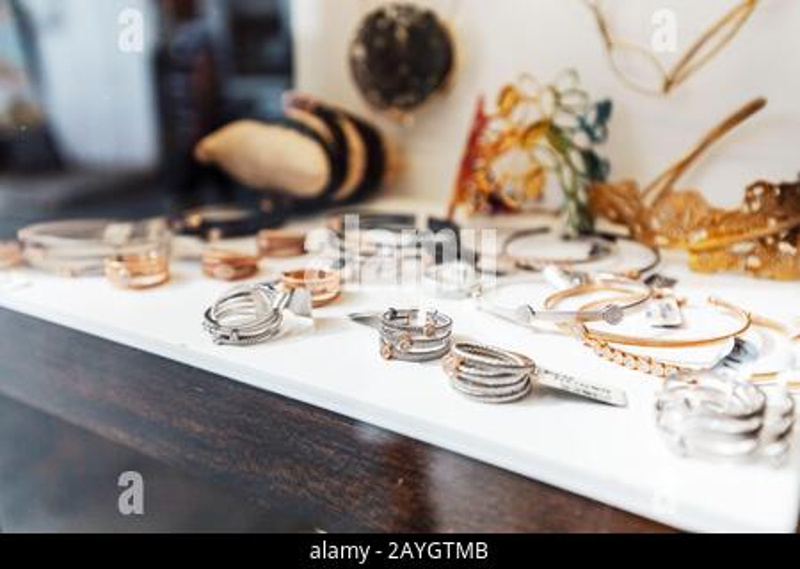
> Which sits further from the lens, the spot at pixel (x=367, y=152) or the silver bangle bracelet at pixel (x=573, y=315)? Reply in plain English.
Checking the silver bangle bracelet at pixel (x=573, y=315) against the spot at pixel (x=367, y=152), the farther from the camera turns out to be the spot at pixel (x=367, y=152).
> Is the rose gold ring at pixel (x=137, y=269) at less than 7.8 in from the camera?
No.
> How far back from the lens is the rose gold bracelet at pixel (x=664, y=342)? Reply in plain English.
Relative to the camera, the rose gold bracelet at pixel (x=664, y=342) sits at a depth of 12.7 in.
